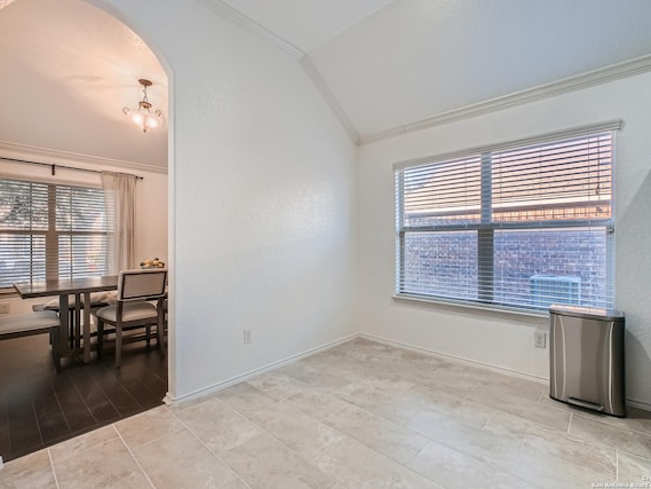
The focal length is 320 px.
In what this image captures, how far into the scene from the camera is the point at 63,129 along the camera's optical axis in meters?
4.15

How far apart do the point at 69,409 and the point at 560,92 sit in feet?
14.6

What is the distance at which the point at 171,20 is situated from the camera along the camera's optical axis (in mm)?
2256

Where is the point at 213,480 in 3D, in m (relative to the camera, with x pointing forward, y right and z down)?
(1.57, -0.56, 1.17)

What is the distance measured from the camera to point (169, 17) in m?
2.25

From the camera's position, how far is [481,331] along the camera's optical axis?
299 centimetres

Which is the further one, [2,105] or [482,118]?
[2,105]

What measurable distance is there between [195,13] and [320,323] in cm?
301

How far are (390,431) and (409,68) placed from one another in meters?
2.99

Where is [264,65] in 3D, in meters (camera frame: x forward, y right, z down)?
(2.89, -0.55, -1.64)

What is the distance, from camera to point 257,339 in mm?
2862

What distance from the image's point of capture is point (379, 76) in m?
3.11

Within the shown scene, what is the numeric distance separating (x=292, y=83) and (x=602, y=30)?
2466 mm

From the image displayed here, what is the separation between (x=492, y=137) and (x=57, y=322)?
4384mm

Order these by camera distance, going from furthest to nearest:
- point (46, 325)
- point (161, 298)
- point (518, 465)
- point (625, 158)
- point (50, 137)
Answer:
1. point (50, 137)
2. point (161, 298)
3. point (46, 325)
4. point (625, 158)
5. point (518, 465)

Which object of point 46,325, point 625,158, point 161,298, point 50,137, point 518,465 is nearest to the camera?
point 518,465

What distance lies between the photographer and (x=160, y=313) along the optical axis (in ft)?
11.0

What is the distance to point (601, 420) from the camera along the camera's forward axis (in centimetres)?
211

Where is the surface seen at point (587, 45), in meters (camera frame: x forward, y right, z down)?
(2.31, 1.91, -1.45)

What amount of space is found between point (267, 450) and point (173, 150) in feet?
6.80

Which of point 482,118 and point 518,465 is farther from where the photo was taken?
point 482,118

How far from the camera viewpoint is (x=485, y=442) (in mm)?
1869

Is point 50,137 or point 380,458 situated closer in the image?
point 380,458
